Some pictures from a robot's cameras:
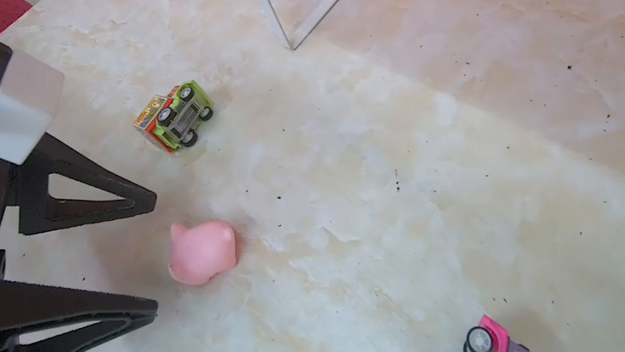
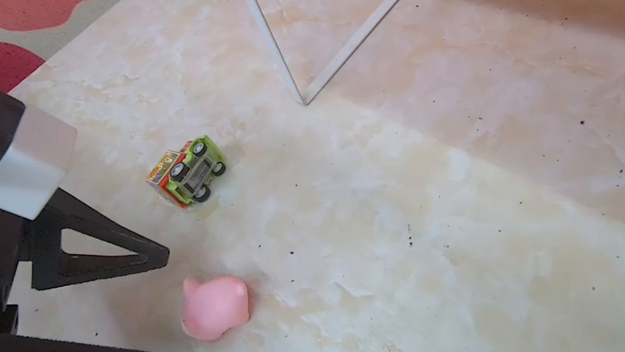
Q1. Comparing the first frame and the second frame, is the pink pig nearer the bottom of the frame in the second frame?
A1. yes

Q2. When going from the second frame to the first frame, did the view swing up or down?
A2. down

